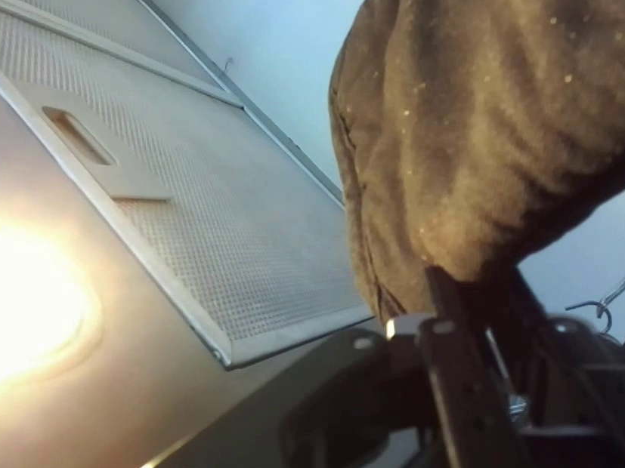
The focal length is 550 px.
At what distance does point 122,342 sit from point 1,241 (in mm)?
48

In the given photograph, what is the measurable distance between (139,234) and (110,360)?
7.4cm

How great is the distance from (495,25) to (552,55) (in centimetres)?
1.7

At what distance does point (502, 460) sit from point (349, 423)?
0.173ft

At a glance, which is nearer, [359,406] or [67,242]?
[359,406]

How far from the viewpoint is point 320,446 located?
0.335ft

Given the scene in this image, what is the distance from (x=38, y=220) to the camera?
202 mm

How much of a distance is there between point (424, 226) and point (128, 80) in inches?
11.55

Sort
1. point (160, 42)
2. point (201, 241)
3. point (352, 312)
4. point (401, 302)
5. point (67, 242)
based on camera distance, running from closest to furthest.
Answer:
point (401, 302) < point (67, 242) < point (201, 241) < point (352, 312) < point (160, 42)

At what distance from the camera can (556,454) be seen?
8.5 centimetres

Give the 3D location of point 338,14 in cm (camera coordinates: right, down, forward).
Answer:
(2.6, -21.5, 54.6)

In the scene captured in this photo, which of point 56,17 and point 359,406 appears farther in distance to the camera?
point 56,17

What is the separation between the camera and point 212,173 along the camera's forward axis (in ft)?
1.12

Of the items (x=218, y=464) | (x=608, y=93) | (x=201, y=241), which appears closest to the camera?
(x=218, y=464)

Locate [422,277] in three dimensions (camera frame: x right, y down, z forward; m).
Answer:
(0.031, 0.012, 0.155)

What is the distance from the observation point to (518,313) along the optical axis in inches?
5.26

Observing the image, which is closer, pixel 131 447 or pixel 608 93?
pixel 608 93

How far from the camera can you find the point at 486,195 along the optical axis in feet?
0.44

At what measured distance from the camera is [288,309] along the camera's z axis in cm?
26.9

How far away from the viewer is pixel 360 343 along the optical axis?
11.7 cm

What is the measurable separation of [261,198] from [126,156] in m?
0.10

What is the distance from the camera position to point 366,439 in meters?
0.12

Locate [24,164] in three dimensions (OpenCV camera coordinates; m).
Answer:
(-0.110, -0.027, 0.227)
